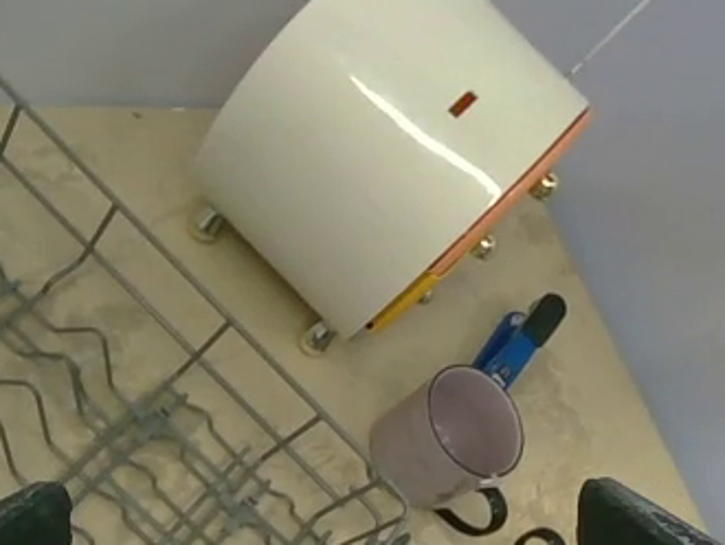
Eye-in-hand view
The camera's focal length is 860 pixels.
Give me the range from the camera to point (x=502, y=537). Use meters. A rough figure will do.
0.69

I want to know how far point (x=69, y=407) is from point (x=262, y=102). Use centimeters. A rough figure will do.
23

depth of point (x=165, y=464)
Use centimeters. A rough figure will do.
57

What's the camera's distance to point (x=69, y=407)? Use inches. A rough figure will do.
22

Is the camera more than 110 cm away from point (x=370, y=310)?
no

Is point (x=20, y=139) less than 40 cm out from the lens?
no

